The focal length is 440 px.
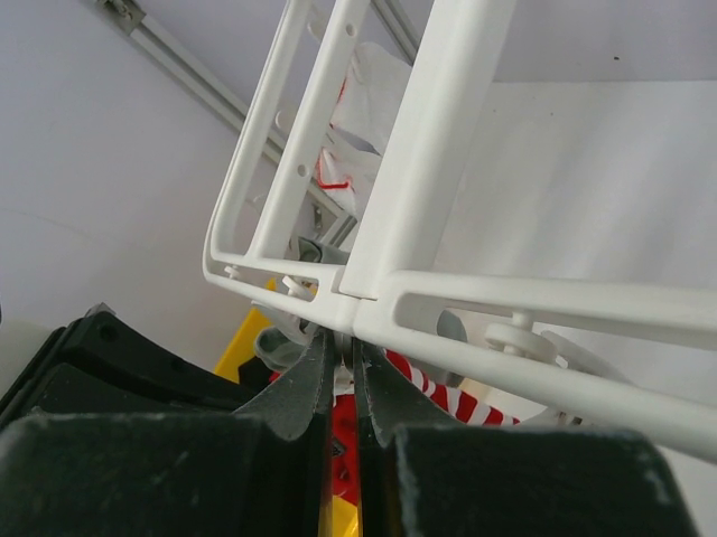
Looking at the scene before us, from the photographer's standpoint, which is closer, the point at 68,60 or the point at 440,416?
the point at 440,416

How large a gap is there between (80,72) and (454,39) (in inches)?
22.49

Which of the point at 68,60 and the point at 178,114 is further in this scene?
the point at 178,114

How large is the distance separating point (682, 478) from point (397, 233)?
1.203 ft

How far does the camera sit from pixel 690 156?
18.60 inches

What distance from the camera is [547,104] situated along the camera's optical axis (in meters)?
0.645

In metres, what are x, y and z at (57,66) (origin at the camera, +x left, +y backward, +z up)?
(0.359, -0.518, 0.246)

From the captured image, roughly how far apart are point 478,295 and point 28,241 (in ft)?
2.134

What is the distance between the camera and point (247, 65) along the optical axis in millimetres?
646

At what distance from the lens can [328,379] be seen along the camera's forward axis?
9.6 cm

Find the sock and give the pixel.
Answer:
(454, 399)

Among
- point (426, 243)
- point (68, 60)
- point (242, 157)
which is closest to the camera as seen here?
point (426, 243)

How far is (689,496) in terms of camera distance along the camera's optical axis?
0.334 meters

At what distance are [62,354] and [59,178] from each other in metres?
0.496

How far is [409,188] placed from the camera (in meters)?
0.131

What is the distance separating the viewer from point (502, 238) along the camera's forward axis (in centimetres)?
56.9

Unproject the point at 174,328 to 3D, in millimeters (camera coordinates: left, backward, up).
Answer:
(304, -721, -93)

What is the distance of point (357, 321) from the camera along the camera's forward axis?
0.125 m
